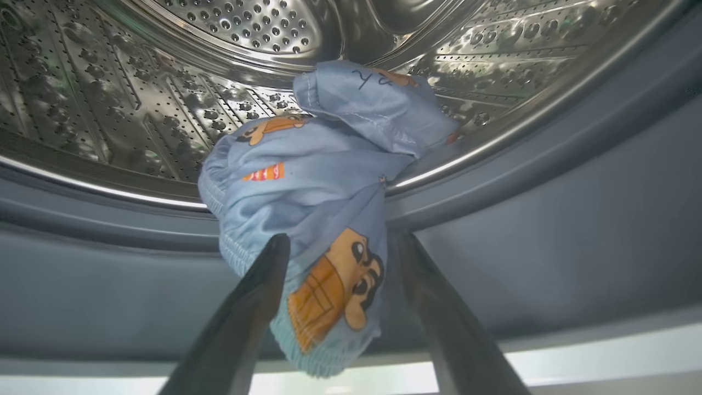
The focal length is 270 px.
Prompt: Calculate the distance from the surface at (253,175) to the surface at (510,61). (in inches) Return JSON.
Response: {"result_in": 10.1}

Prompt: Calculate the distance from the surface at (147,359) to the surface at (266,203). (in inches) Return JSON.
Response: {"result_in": 3.0}

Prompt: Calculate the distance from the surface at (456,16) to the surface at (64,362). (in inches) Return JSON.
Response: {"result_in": 16.2}

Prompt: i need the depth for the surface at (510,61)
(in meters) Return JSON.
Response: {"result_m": 0.248}

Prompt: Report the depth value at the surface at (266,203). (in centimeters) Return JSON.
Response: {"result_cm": 12.0}

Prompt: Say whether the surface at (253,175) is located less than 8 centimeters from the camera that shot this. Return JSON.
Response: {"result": false}

